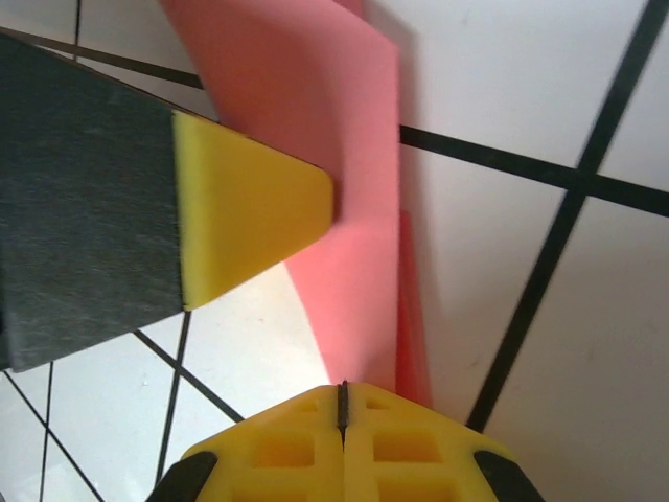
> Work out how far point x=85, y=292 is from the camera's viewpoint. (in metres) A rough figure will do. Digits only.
0.07
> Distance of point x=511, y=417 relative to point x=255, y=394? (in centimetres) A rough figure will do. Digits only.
8
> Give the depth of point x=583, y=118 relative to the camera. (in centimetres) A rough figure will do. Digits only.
7
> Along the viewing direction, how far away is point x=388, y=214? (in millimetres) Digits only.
96
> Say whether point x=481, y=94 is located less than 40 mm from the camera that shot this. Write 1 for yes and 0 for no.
0
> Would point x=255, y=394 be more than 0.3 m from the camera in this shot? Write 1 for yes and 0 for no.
0
